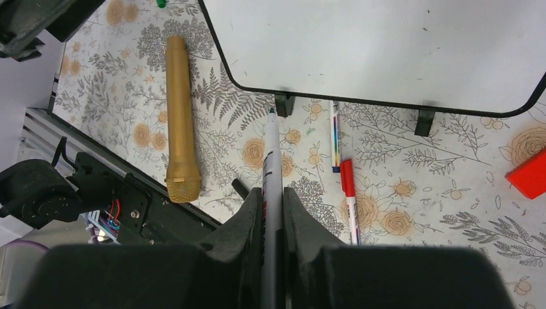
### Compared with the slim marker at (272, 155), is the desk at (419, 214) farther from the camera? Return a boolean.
True

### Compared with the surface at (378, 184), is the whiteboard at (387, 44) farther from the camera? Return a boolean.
False

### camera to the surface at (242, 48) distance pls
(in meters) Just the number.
0.306

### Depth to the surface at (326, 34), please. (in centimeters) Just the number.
25.3

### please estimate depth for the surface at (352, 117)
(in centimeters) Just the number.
32.0

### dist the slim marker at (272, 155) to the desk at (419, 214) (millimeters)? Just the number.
221

